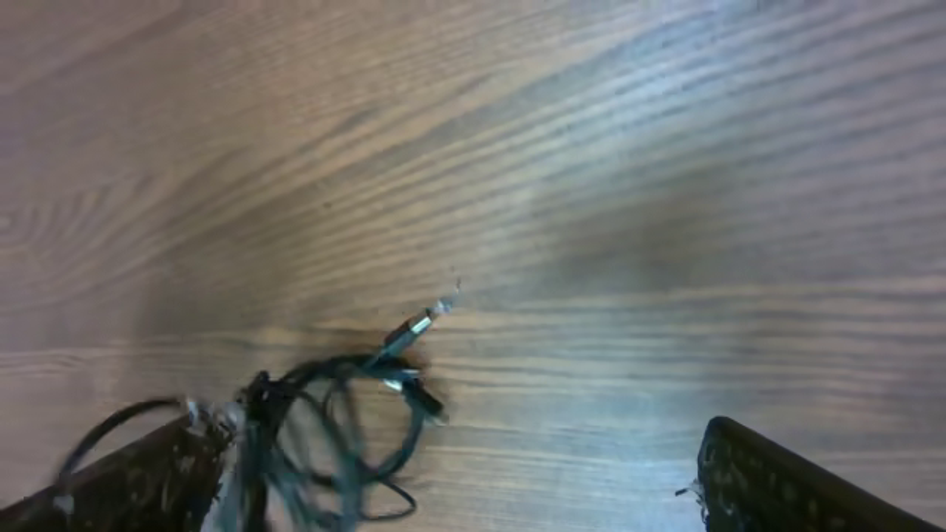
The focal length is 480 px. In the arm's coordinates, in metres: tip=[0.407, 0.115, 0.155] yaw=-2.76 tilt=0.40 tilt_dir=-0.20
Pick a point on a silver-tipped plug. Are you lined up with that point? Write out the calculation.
Silver-tipped plug: pixel (430, 314)
Going straight down, the gripper lands at: (577, 270)
Offset right in the picture ≈ -0.082 m
Offset up in the picture ≈ -0.033 m
Picture right, in the arm's axes = (cos(yaw), sin(yaw)) = (cos(-2.76), sin(-2.76)) = (-0.928, -0.372)
Picture up, in the arm's axes = (-sin(yaw), cos(yaw)) = (0.372, -0.928)
Move = offset right · picture right + offset up · picture up = -0.082 · (-0.928, -0.372) + (-0.033) · (0.372, -0.928) = (0.064, 0.061) m
New position = tip + move = (0.407, 0.115) + (0.064, 0.061) = (0.471, 0.176) m
Distance to move = √(0.064² + 0.061²) = 0.088 m
Lined up (within 0.02 m)? 0.088 ≥ 0.02, so no
